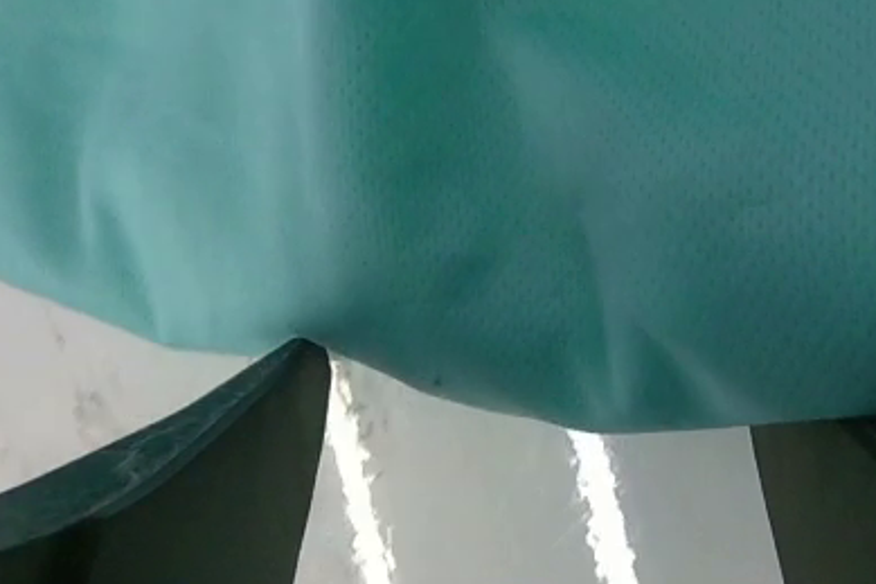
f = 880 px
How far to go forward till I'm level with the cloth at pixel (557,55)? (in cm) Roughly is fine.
2 cm
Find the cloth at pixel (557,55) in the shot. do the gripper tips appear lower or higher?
lower
